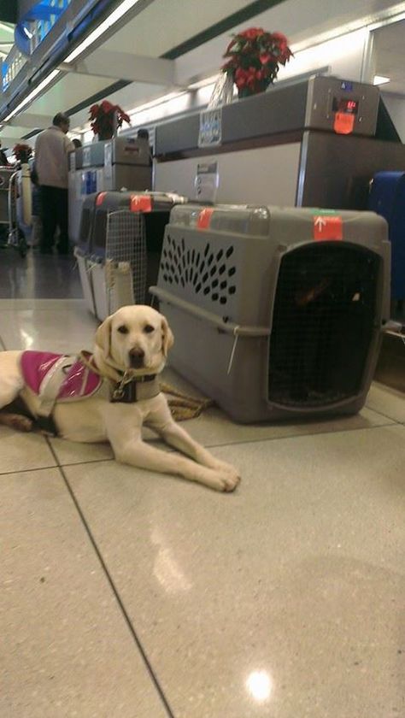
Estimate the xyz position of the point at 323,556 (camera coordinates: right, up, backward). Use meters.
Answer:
(0.27, -0.44, -1.22)

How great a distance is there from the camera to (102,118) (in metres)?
6.34

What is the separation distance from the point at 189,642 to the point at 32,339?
2.21 m

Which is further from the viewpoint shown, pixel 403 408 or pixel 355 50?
pixel 355 50

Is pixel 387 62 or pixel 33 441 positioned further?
pixel 387 62

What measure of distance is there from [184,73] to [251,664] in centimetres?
911

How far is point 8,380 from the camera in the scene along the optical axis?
1770 millimetres

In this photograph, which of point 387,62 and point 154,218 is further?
point 387,62

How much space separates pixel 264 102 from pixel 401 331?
145 cm

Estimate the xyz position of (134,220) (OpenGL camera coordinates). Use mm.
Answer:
(-345, 701, -2807)

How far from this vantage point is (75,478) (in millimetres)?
1529

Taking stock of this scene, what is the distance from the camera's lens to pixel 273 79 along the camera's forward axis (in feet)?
10.7

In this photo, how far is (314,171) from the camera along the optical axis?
103 inches

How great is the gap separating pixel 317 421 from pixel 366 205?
1282 mm

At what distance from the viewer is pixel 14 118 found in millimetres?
14859

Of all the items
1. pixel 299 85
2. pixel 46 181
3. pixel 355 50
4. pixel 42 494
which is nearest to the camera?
pixel 42 494

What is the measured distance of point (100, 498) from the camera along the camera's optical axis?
1.42 metres

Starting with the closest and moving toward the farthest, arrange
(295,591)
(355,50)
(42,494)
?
(295,591) → (42,494) → (355,50)

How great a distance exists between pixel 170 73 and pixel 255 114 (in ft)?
22.0

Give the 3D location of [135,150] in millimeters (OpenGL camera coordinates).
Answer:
(-608, 1893, -5008)

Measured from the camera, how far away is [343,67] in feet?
20.2

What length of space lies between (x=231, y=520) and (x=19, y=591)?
51cm

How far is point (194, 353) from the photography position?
2.19 m
